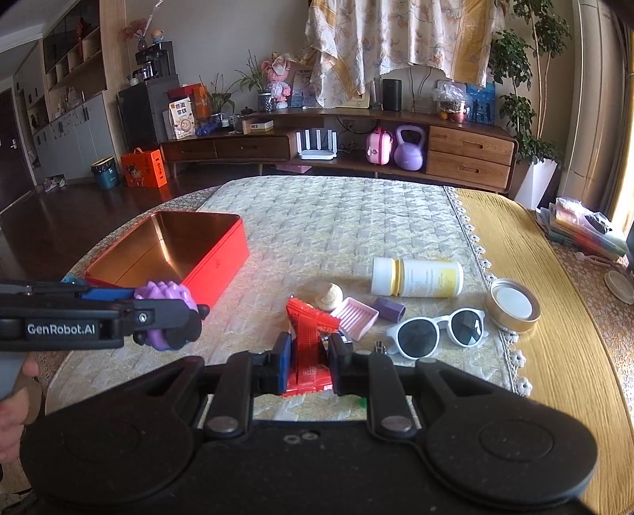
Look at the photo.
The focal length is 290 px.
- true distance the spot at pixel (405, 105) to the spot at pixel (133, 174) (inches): 87.9
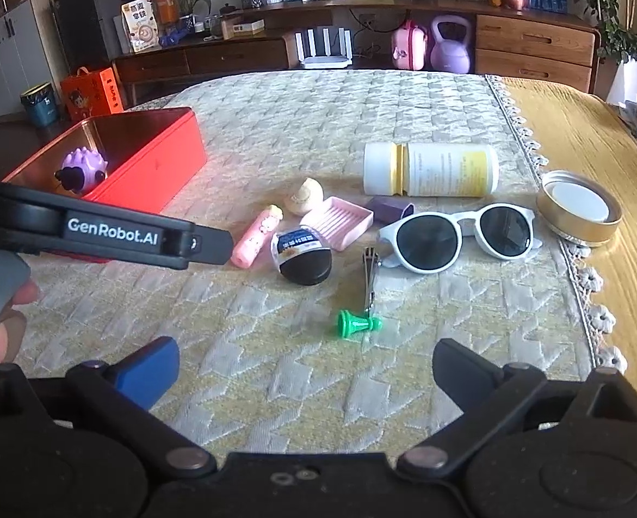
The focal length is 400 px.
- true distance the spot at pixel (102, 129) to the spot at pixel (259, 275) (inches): 13.1
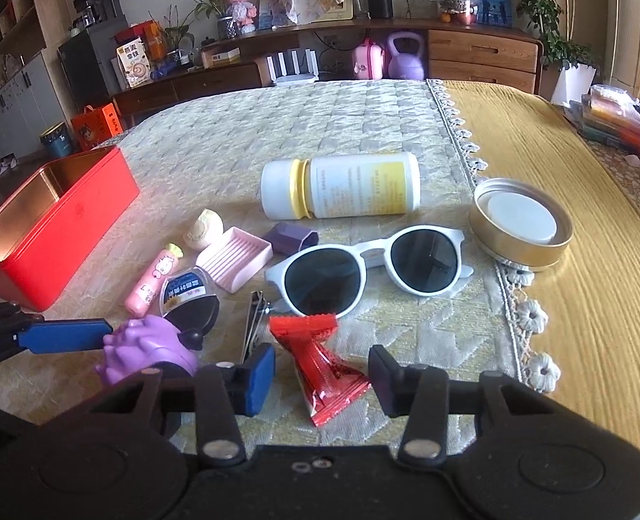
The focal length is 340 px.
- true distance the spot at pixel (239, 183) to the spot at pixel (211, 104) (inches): 11.3
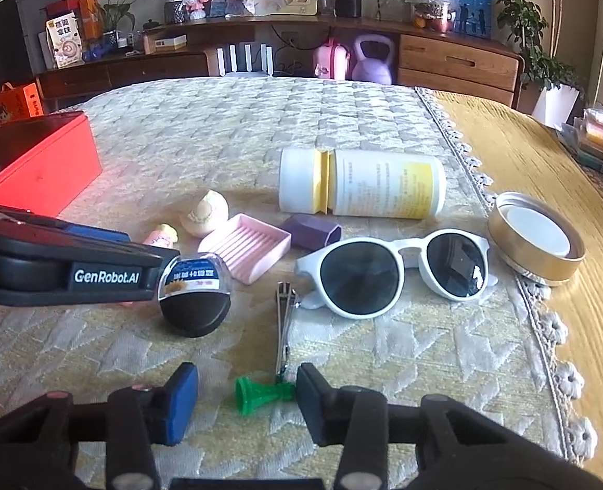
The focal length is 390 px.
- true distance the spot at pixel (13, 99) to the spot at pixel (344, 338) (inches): 97.6
